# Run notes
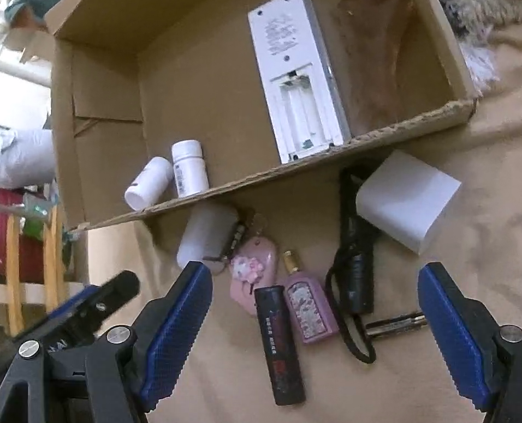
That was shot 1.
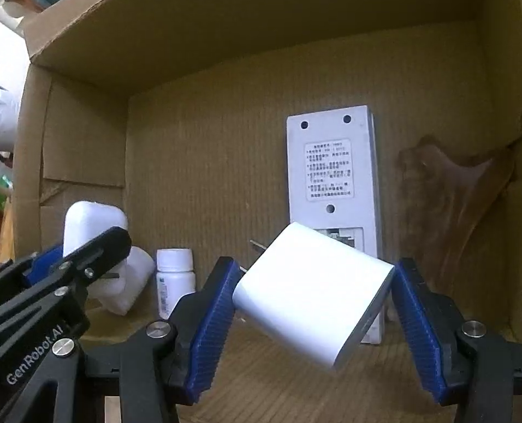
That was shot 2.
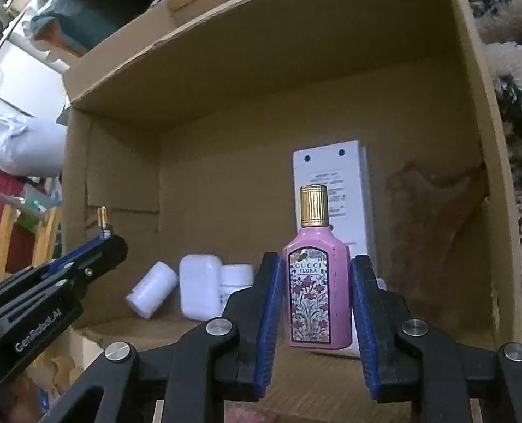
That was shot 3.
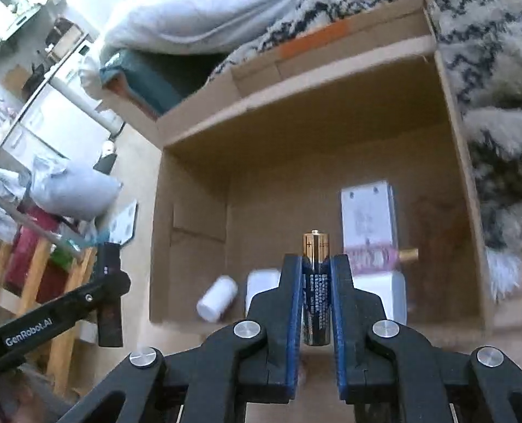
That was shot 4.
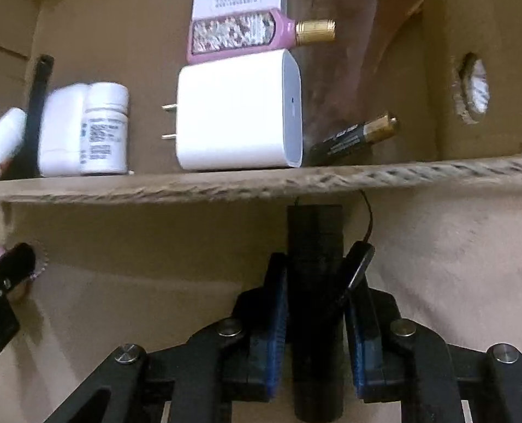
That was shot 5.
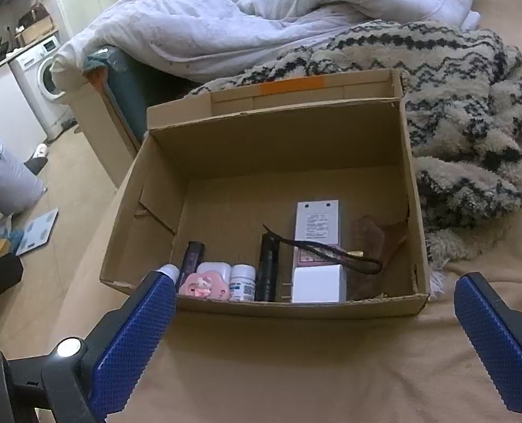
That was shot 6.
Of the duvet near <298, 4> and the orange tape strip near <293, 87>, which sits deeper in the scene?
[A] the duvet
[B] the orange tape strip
A
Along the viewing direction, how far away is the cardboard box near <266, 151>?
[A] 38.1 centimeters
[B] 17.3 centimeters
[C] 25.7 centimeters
A
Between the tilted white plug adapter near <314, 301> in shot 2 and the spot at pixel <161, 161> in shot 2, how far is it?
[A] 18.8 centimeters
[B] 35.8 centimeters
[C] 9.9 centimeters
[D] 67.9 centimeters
A
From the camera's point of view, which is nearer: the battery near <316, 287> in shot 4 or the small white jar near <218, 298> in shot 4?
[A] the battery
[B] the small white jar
A
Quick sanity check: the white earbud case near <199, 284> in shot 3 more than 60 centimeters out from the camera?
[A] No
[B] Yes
A
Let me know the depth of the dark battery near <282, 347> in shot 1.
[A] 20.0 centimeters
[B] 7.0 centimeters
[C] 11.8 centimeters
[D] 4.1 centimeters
A
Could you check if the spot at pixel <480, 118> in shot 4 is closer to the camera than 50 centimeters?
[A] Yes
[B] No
A
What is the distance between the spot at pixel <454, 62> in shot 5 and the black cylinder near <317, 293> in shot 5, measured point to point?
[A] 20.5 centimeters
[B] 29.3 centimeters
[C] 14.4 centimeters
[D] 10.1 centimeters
D
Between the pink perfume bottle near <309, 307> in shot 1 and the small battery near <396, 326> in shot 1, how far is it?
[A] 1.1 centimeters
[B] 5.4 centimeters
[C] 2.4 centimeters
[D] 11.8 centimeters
B
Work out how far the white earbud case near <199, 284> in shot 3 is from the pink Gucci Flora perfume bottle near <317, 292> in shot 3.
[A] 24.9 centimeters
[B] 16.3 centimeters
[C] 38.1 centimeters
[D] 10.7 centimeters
B
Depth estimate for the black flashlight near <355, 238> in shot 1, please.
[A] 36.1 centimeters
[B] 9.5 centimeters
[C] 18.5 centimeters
C
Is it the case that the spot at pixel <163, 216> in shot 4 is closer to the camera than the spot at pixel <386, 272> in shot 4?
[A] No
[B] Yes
A
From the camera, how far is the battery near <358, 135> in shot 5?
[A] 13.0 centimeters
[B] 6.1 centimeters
A
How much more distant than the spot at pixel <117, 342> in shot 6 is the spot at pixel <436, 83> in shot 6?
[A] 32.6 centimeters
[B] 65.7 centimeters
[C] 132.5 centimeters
A
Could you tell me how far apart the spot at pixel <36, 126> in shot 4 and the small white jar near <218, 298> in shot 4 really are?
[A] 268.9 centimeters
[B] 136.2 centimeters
A
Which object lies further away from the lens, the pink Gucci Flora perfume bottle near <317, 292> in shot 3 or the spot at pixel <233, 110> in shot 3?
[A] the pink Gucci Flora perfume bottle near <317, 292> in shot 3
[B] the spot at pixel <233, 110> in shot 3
B
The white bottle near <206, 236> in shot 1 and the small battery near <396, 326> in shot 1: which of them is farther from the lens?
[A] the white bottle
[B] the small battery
A
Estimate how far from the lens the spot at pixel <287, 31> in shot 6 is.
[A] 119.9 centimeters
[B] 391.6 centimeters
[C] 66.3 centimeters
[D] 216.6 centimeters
C
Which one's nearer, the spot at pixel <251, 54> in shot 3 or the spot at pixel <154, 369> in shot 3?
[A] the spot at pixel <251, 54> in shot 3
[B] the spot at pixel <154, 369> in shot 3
B
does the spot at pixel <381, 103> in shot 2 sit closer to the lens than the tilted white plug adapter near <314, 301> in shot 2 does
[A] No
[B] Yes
A
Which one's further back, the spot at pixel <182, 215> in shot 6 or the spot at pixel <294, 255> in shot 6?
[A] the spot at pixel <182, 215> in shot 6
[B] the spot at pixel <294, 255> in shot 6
A
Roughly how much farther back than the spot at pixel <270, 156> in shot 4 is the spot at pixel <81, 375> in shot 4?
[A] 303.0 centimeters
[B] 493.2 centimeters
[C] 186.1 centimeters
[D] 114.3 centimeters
D
